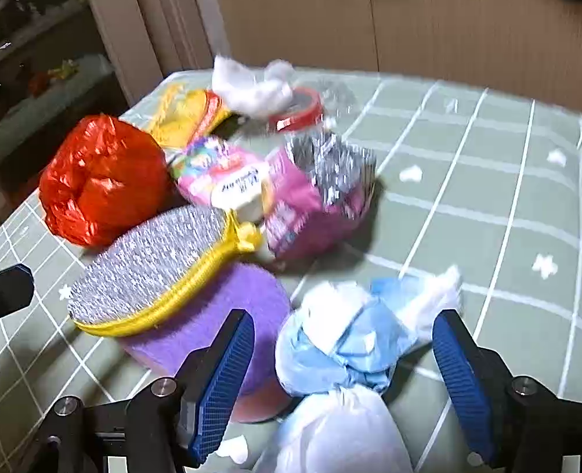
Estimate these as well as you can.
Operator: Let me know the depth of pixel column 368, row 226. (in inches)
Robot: 8.2
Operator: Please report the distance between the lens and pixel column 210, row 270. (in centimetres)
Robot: 15.4
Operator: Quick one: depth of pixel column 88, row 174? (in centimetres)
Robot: 21.2
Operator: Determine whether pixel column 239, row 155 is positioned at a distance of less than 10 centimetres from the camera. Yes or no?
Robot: No.
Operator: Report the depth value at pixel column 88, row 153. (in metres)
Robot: 0.212
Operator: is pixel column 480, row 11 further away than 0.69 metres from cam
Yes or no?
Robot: No.
